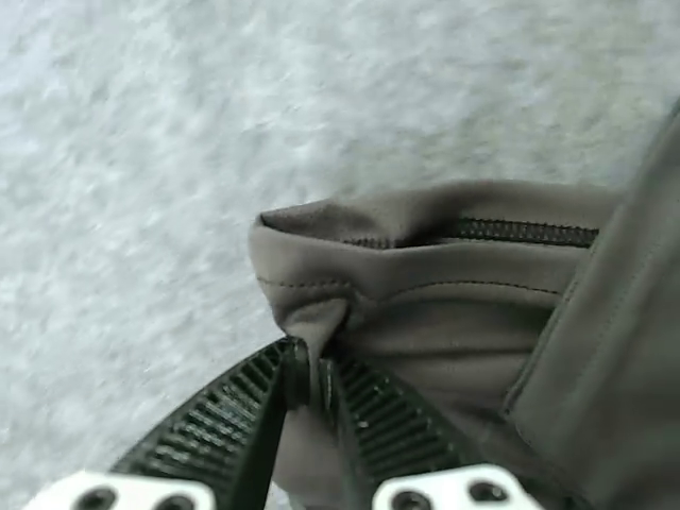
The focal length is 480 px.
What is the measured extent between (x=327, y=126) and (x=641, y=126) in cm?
9.4

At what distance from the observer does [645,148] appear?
145mm

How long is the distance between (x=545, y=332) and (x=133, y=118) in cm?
14.2

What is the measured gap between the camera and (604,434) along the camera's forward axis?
13.0cm

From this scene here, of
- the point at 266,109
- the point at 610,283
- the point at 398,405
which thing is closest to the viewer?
the point at 398,405

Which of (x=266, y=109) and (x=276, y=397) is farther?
(x=266, y=109)

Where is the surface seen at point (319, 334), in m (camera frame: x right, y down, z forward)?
(-0.003, 0.023, 0.131)

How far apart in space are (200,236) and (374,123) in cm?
6.8

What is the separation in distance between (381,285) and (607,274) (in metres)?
0.059

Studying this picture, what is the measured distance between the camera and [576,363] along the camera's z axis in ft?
0.425

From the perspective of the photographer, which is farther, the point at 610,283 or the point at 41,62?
the point at 41,62

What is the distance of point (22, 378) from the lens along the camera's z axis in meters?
0.176

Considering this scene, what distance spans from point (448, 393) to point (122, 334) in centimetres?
11.1

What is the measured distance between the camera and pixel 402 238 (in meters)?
0.138

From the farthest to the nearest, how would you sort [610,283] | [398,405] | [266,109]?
[266,109]
[610,283]
[398,405]

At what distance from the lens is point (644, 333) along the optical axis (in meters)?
0.126

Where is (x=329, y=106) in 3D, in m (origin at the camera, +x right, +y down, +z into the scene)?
(0.000, -0.045, 0.152)

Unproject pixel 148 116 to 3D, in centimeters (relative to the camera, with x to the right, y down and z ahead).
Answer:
(-5.9, -4.4, 15.8)

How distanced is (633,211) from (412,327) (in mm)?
66

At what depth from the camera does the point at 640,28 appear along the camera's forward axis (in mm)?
141

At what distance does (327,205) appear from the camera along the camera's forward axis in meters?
0.139

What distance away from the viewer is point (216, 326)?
166mm

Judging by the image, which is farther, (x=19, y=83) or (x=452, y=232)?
(x=19, y=83)
